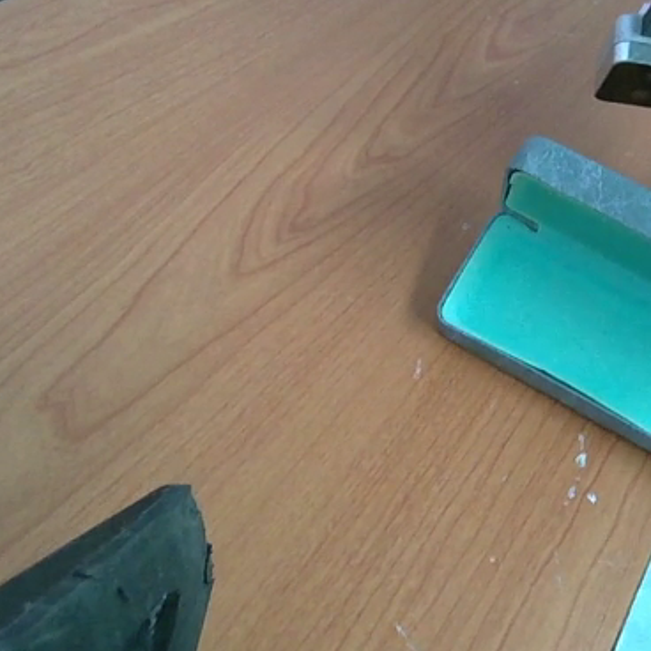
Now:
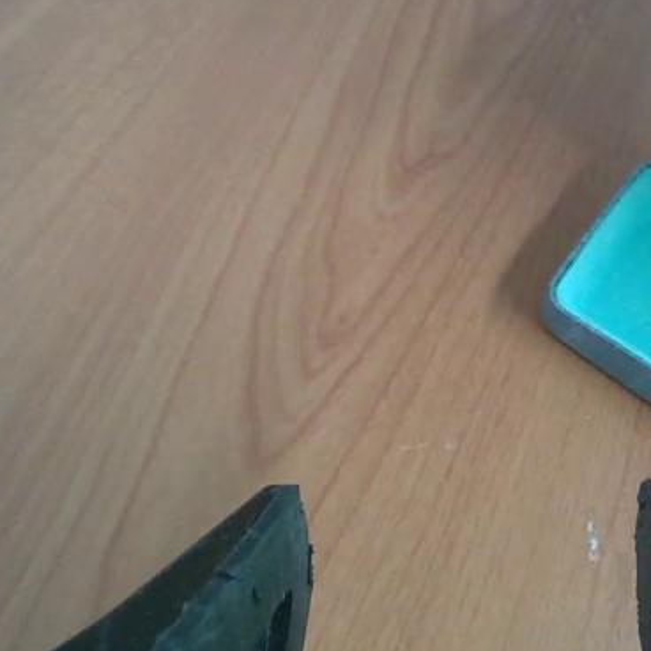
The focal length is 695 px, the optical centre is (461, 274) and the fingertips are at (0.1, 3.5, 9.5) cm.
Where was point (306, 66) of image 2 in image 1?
[325, 90]
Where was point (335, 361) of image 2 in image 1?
[296, 239]
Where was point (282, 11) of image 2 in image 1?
[319, 58]
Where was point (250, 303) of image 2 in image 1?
[257, 195]
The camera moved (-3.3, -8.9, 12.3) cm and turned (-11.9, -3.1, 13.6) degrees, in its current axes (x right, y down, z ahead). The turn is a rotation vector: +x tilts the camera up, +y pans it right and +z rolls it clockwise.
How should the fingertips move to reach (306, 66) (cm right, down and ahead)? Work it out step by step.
In image 1: (325, 90)
Lens distortion: small
With the camera's turn undone = (325, 90) rotated by (11.9, 3.1, -13.6) degrees = (295, -35)
Disparity in y = -35 − 66 = -101 px
Pixels from centre = -35 − 274 = -309 px
Depth = (focal length × move down − pixels from centre × move ahead) / disparity = (695 × (-8.9) − (-309) × 12.3) / (-101) = (-6185.5 − (-3800.7)) / (-101) = -2384.8 / (-101) = 23.6 cm
Right of the camera = (x − centre x) × depth / focal length = (306 − 461) × 23.6 / 695 = -5.3 cm
Down from the camera = (y − centre y) × depth / focal length = (66 − 274) × 23.6 / 695 = -7.1 cm
From the fingertips = (right, down, depth) − fingertips = (-5.3, -7.1, 23.6) − (0.1, 3.5, 9.5) = (-5.4, -10.6, 14.1) cm
Would closing now pinch that exact spot? no
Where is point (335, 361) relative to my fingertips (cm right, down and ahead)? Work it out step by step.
In image 1: (296, 239)
Lens distortion: small
With the camera's turn undone = (296, 239) rotated by (11.9, 3.1, -13.6) degrees = (310, 130)
Disparity in y = 130 − 361 = -231 px
Pixels from centre = 130 − 274 = -144 px
Depth = (focal length × move down − pixels from centre × move ahead) / disparity = (695 × (-8.9) − (-144) × 12.3) / (-231) = (-6185.5 − (-1771.2)) / (-231) = -4414.3 / (-231) = 19.1 cm
Right of the camera = (x − centre x) × depth / focal length = (335 − 461) × 19.1 / 695 = -3.5 cm
Down from the camera = (y − centre y) × depth / focal length = (361 − 274) × 19.1 / 695 = 2.4 cm
From the fingertips = (right, down, depth) − fingertips = (-3.5, 2.4, 19.1) − (0.1, 3.5, 9.5) = (-3.6, -1.1, 9.6) cm
Would closing now pinch that exact spot? no
